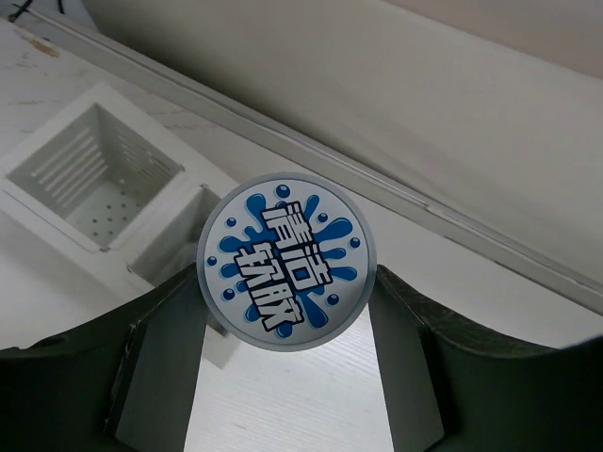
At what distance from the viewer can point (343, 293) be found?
12.8 centimetres

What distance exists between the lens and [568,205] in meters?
0.381

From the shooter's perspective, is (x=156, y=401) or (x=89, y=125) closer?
(x=156, y=401)

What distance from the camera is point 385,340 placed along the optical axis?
118mm

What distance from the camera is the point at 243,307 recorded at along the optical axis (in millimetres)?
126

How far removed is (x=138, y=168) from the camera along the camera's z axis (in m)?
0.305

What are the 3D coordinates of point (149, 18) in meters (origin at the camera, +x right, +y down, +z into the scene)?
(-0.169, -0.233, 0.398)

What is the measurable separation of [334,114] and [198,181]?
0.202 meters

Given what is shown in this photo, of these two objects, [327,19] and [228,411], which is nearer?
[327,19]

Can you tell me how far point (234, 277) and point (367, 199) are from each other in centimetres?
34.1

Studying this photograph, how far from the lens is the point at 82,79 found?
1.254 feet

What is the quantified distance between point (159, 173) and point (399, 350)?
0.247 meters

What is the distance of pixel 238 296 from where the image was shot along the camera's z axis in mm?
126

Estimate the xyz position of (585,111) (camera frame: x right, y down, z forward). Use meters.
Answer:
(0.211, -0.090, 0.273)

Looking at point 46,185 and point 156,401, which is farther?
point 46,185

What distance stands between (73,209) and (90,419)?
1.022 ft

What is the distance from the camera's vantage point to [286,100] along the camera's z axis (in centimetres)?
41.6

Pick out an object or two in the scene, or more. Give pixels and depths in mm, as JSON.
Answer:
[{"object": "grey-blue round cylinder", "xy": [287, 261], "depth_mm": 128}, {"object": "white slatted basket", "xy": [57, 155], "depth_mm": 252}]
